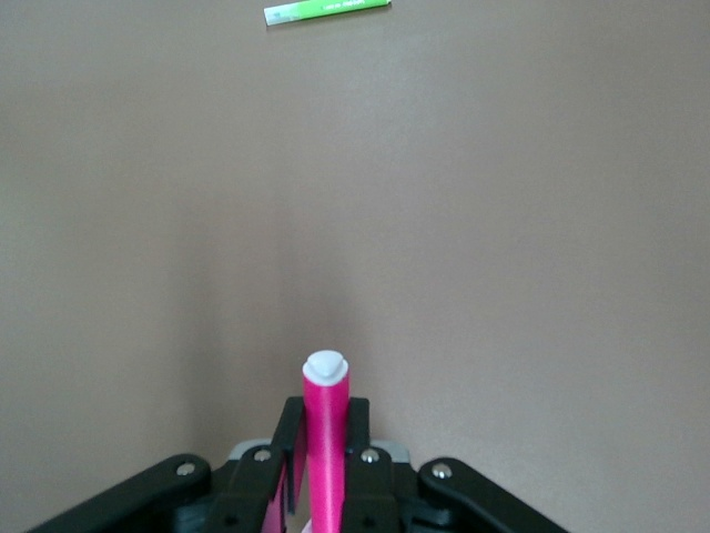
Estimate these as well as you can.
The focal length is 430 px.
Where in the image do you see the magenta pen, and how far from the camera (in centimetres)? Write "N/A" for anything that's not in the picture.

(x=326, y=444), 14 cm

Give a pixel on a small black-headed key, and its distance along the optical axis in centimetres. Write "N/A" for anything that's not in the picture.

N/A

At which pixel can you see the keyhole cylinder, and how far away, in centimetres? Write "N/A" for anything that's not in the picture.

N/A

